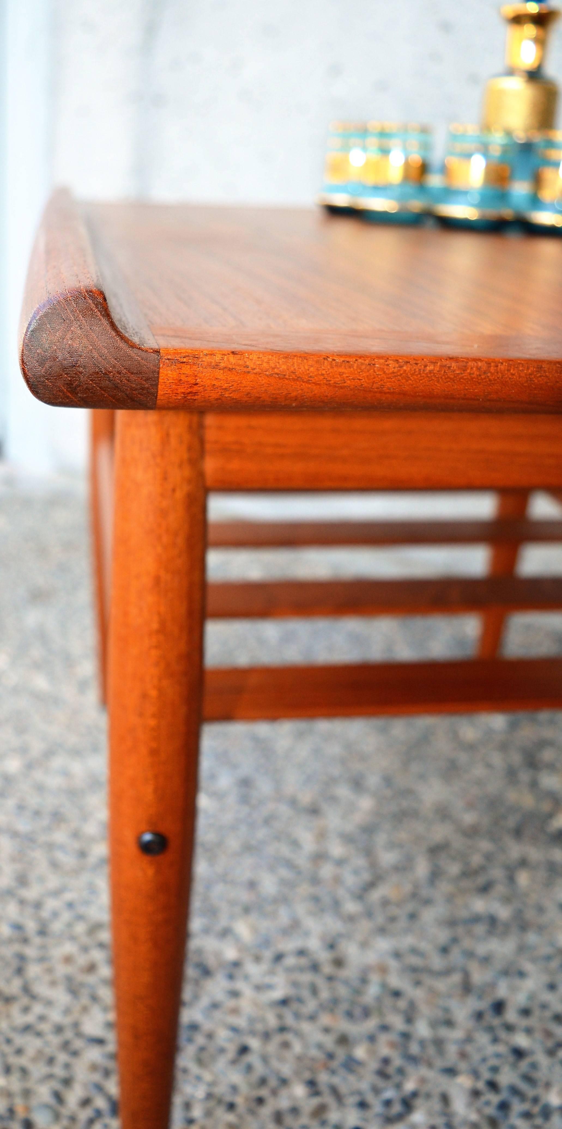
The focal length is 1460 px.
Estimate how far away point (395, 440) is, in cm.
55.6
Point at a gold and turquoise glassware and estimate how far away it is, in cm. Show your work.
Position in the image: (475, 179)
Edges: (469, 226), (481, 130)
Apparent span = sqrt((481 - 469)**2 + (226 - 130)**2) = 97 px
True span ~ 5.5 cm
Depth = focal length * true span / apparent span = 1460 * 5.5 / 97 = 82.8 cm
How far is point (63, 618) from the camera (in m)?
1.037
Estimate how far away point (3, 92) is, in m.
1.214
